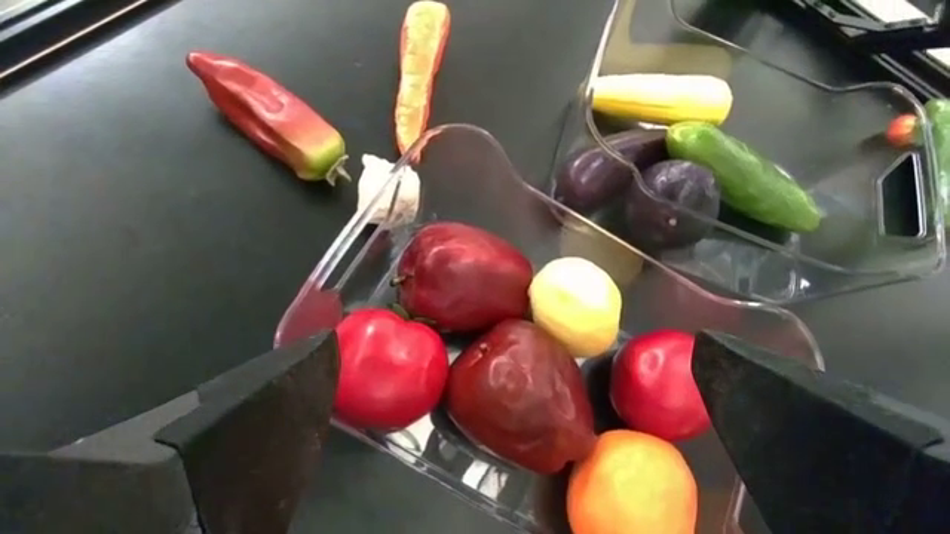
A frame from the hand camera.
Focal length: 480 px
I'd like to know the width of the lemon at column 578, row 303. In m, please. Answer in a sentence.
Edge to edge, the lemon at column 578, row 303 spans 0.061 m.
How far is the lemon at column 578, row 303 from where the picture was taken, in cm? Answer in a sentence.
Along the camera's viewing axis, the lemon at column 578, row 303 is 27.6 cm out.
